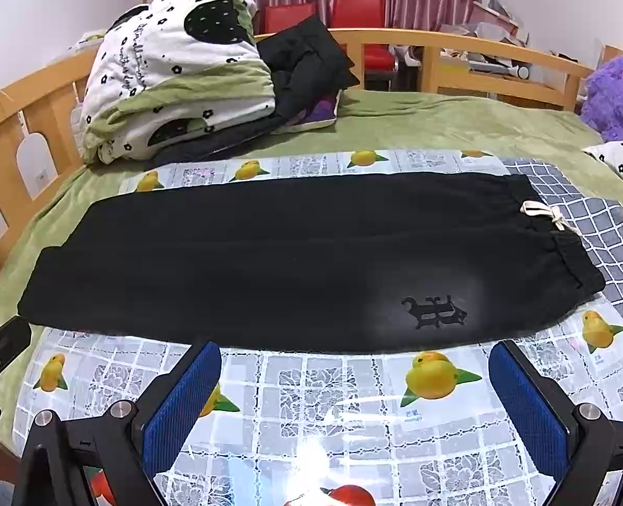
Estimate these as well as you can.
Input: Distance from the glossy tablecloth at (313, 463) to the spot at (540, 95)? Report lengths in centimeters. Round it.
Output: 142 centimeters.
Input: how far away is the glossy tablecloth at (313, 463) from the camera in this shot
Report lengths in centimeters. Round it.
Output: 25 centimeters.
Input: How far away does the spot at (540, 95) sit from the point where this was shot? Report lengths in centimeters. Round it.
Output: 94 centimeters.
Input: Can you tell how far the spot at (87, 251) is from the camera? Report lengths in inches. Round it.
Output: 19 inches.
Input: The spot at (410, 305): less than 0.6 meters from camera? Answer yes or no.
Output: Yes.
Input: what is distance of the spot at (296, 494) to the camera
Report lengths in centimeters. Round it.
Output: 22 centimeters.
